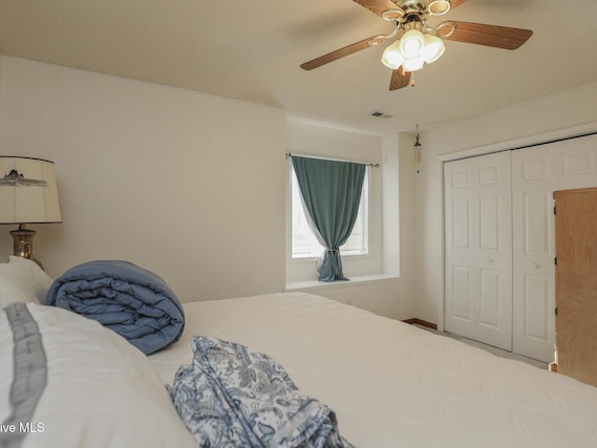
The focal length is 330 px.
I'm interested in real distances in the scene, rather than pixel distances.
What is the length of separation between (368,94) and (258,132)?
1.11 meters

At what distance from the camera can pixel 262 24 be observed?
78.1 inches

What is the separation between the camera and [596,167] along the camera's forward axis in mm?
2887

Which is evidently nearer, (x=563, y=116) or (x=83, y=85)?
(x=83, y=85)

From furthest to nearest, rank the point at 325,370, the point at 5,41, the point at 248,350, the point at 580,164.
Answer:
the point at 580,164, the point at 5,41, the point at 325,370, the point at 248,350

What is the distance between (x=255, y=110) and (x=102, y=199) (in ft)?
5.37

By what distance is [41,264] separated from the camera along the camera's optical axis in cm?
217

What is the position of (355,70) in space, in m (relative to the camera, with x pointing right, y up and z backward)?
(0.44, 1.19, -2.58)

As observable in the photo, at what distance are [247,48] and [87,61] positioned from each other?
1224 mm

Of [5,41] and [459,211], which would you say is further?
[459,211]

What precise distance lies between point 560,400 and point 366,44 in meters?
1.71

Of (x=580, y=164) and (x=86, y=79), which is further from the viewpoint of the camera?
(x=580, y=164)

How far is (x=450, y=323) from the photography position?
13.3ft

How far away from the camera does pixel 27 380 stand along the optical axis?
494mm

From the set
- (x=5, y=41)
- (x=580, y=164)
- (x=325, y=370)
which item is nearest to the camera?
(x=325, y=370)

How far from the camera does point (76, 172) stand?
2497mm

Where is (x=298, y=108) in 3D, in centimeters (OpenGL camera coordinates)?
(-1, 120, -342)

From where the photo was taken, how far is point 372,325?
1.81m

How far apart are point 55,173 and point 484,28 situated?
270 centimetres

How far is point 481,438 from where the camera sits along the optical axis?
0.90 m

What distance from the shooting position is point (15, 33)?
202 cm

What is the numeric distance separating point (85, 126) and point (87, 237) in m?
0.88

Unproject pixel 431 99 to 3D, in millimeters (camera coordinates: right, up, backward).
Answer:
(1265, 1191, -3195)
